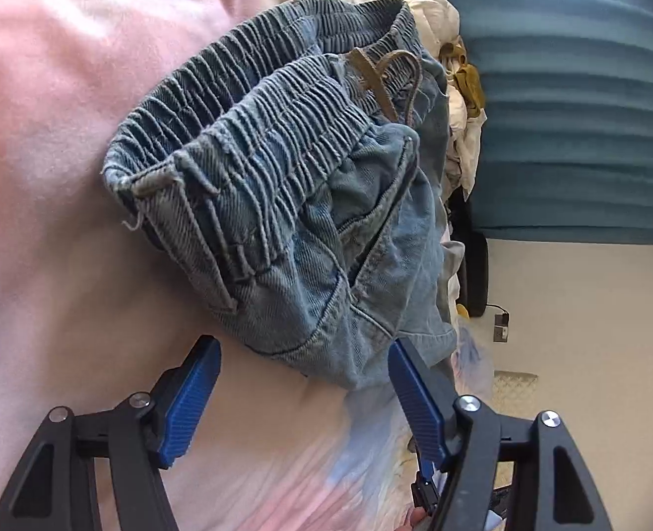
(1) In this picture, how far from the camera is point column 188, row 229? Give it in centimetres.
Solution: about 7.8 cm
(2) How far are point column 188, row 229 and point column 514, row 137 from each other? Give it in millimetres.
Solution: about 1658 mm
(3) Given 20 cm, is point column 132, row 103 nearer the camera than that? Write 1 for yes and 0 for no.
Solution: 1
